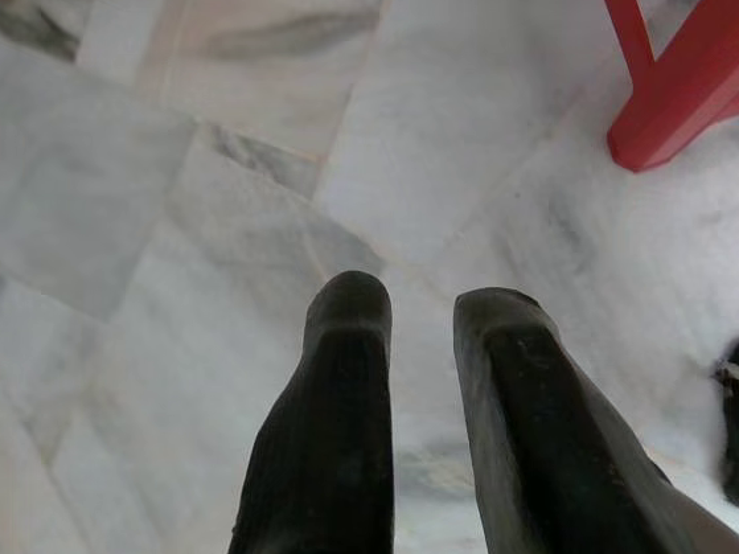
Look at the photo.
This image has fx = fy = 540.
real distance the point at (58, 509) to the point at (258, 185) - 52.6 cm
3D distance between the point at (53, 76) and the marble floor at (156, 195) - 29.8 cm
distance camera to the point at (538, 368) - 6.6 cm
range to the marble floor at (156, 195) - 76.5 cm
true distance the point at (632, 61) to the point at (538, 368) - 58.0 cm
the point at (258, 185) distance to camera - 72.1 cm
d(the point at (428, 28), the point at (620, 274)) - 39.5 cm
